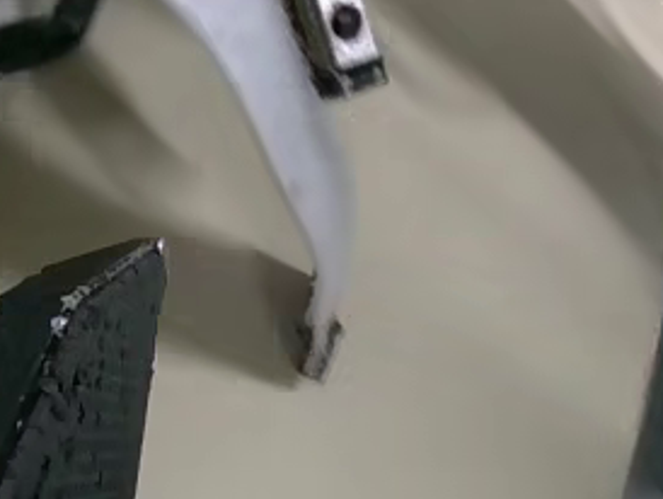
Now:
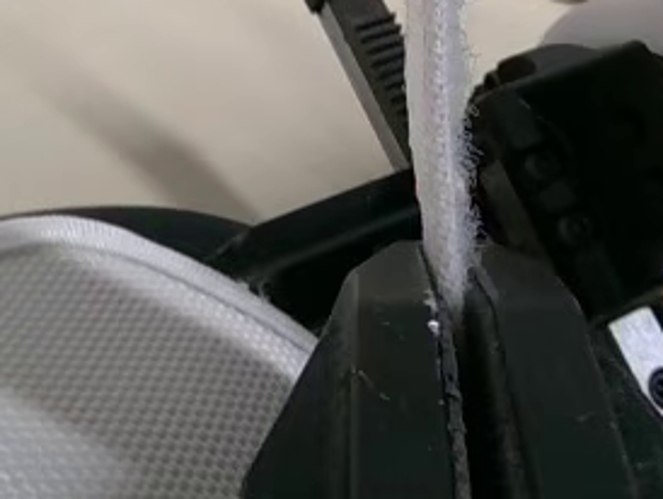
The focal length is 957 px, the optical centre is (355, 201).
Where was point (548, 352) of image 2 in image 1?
on the gripper
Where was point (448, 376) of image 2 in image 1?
on the gripper
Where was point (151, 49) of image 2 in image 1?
out of view
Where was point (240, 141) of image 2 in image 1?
out of view
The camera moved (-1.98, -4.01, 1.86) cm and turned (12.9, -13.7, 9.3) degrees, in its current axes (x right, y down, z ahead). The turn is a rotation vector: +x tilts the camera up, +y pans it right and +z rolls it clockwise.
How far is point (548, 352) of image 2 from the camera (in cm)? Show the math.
Same point in image 1: it moves with the camera, so can't triangulate
Depth by eye ≈ 7.2 cm
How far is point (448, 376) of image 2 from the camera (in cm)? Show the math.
Same point in image 1: it moves with the camera, so can't triangulate
Depth by eye ≈ 7.4 cm
